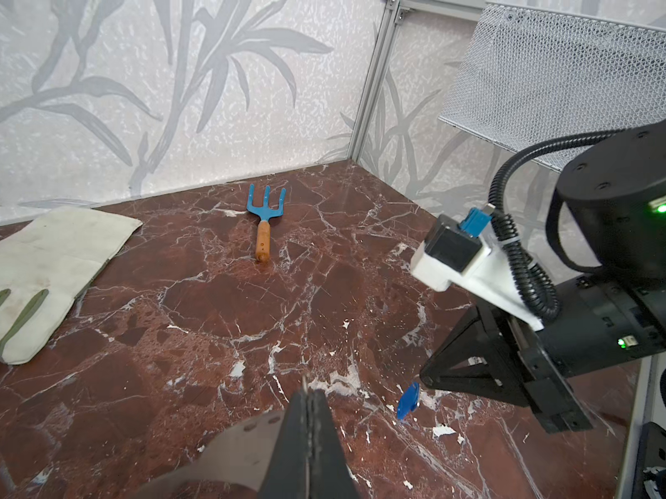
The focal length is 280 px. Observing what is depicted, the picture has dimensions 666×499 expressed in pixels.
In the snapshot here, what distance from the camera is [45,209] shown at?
42.9 centimetres

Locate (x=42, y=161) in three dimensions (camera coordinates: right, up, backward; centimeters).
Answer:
(-45.5, 12.9, -39.7)

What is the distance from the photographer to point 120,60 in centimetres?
40.3

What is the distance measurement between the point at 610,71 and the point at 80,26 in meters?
0.79

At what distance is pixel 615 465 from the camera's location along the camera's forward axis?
363 millimetres

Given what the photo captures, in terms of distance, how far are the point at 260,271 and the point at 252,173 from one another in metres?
0.34

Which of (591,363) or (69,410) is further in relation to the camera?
(69,410)

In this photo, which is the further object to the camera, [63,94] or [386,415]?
[63,94]

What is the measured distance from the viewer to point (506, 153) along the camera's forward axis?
631mm

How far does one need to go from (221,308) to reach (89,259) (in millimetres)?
196

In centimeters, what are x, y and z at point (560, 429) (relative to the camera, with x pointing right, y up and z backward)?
(15.0, -11.2, -20.1)

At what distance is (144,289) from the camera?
359mm

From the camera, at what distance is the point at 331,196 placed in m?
0.66

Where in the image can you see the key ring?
(242, 449)

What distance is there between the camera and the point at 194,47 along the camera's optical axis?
0.47 metres

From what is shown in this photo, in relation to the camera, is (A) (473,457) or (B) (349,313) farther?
(B) (349,313)

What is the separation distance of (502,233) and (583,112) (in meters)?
0.46

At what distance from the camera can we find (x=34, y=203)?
1.364 ft
